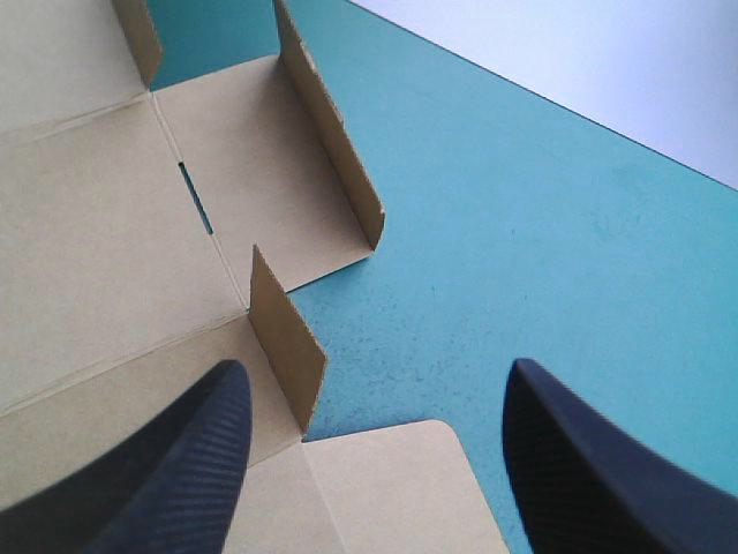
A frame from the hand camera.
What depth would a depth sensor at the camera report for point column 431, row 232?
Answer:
0.452 metres
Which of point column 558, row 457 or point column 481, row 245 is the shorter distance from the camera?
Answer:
point column 558, row 457
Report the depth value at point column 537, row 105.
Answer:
0.517 metres
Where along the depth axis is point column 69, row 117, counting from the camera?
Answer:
0.414 metres
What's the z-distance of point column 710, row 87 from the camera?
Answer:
0.578 metres
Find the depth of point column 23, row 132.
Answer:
0.404 metres
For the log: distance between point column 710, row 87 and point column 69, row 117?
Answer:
0.587 metres
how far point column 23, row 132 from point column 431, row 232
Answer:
0.304 metres
